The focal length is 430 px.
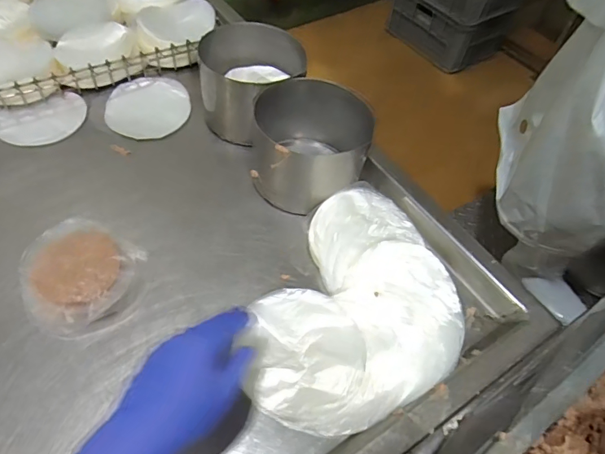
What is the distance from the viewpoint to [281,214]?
561 millimetres

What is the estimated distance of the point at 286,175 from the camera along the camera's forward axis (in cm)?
54.7

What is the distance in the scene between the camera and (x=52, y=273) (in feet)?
1.48

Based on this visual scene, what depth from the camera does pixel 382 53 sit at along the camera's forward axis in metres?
2.27

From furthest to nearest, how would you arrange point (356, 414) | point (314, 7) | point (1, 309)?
1. point (314, 7)
2. point (1, 309)
3. point (356, 414)

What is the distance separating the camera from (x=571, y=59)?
0.82 meters

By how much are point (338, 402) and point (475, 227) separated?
0.90 metres

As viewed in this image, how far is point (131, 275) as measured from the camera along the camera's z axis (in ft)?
1.53

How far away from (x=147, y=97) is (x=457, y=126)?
1.81 metres

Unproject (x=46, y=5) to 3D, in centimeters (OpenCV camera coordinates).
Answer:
(-43.7, -37.8, 72.8)

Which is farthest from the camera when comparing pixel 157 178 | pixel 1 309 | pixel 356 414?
pixel 157 178

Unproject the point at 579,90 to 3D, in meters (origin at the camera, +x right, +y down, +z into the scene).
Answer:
(0.463, -0.228, 0.740)

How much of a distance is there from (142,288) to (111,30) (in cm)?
47.9

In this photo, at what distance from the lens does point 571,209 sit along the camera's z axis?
2.696 feet

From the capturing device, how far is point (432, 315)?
1.551 feet

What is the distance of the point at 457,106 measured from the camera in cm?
212.8

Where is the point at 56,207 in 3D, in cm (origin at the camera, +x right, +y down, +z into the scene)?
(-30.8, -2.4, 53.5)

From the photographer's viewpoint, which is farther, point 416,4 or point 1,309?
point 416,4

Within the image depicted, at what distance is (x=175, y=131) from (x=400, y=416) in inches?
18.94

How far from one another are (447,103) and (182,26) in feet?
5.68

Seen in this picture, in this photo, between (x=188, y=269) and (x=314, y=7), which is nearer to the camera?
(x=188, y=269)

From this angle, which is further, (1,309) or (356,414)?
(1,309)

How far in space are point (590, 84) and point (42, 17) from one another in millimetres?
910
